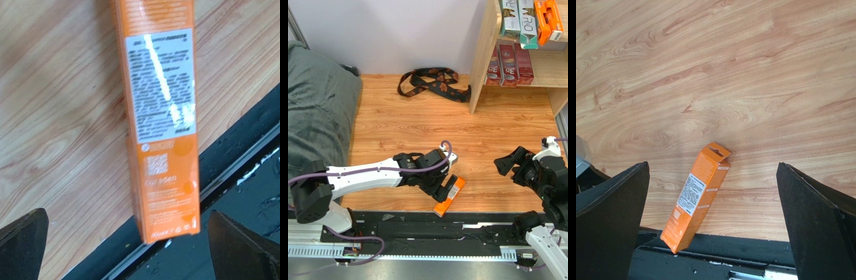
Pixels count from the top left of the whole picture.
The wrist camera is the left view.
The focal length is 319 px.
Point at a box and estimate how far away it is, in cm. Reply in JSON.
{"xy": [160, 117], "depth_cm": 16.9}
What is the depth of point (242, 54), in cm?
19.9
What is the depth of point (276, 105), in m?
0.229
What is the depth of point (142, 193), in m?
0.187
